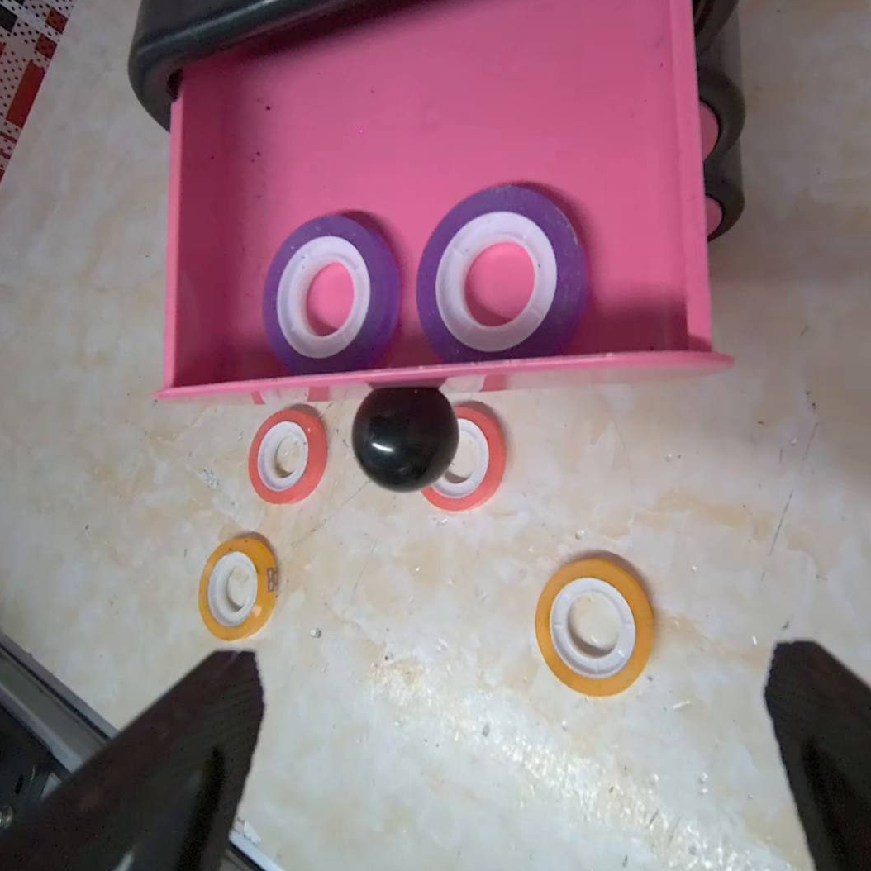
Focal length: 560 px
- the round black knob fingertip range: 7.7 cm
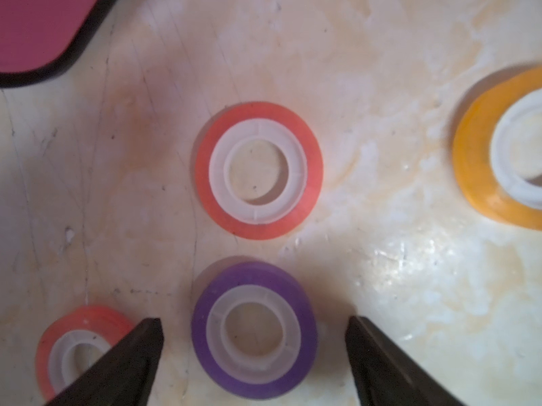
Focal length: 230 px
- the purple tape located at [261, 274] fingertip range: 2.2 cm
